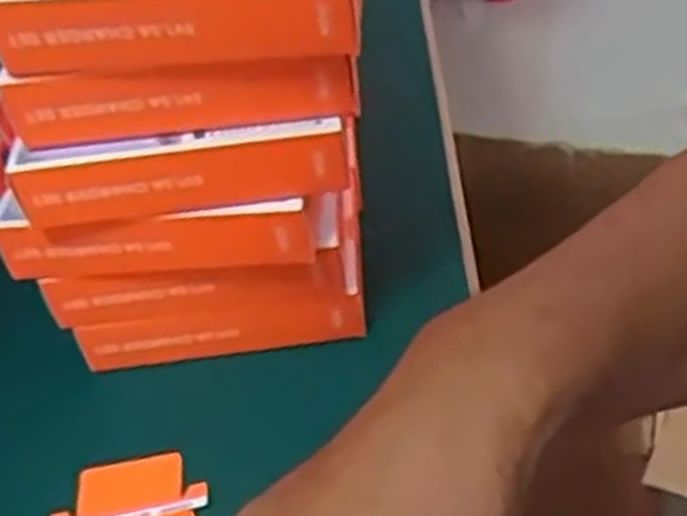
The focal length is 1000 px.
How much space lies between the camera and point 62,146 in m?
0.396

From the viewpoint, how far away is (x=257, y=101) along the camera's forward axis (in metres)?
0.384

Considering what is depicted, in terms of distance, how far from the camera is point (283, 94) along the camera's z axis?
1.252ft

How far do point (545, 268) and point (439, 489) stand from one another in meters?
0.099

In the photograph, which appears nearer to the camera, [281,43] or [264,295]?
[281,43]

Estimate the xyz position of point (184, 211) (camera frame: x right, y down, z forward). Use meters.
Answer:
(-0.061, -0.019, 0.408)

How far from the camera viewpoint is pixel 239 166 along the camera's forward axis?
0.393 meters

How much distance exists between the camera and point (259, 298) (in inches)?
17.82

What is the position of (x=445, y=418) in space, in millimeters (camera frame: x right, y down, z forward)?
(29, 46, 287)

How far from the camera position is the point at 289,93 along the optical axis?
381mm

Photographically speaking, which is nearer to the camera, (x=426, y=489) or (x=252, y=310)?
(x=426, y=489)

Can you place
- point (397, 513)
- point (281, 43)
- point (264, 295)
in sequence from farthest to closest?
point (264, 295) > point (281, 43) > point (397, 513)

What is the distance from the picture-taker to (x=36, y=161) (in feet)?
1.304

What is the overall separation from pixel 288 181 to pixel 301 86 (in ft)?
0.130

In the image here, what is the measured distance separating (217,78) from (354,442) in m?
0.148

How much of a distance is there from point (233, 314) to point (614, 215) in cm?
18.0

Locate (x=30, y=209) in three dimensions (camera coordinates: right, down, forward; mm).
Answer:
(-117, -18, 402)

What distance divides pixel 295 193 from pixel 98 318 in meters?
0.114

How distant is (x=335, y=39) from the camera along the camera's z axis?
35.6cm

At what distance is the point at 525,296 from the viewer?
327 mm

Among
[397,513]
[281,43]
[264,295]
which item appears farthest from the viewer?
[264,295]

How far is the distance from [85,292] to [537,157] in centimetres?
79.4
